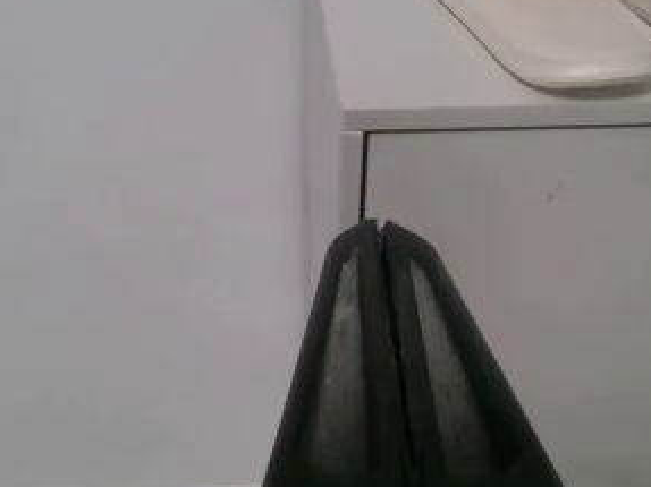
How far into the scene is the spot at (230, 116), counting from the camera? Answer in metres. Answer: around 0.567 metres
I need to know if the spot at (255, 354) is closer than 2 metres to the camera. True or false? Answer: true
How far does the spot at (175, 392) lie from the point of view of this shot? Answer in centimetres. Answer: around 73.3 centimetres
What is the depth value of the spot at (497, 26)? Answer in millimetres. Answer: around 304 millimetres
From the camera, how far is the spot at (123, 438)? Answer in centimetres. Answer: around 76.6 centimetres
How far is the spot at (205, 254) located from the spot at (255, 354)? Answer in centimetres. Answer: around 12.7 centimetres
